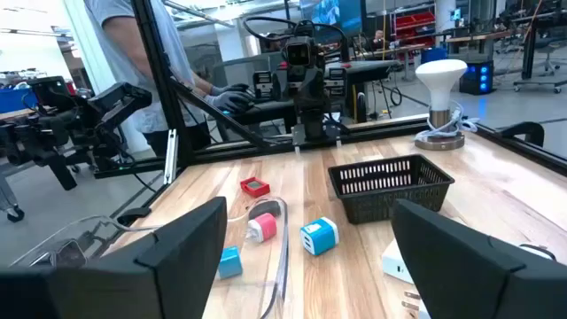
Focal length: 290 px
**Question:** Tell me how far into the scene pixel (281, 97) sits, measured from the camera. Measure in centimetres.
**Answer:** 56.4 centimetres

**Question:** Looking at this photo, what's the depth of pixel (431, 249), in centimetres?
**Answer:** 8.2 centimetres

**Question:** Pixel (258, 218) — depth, in centimetres?
**Answer:** 41.4 centimetres

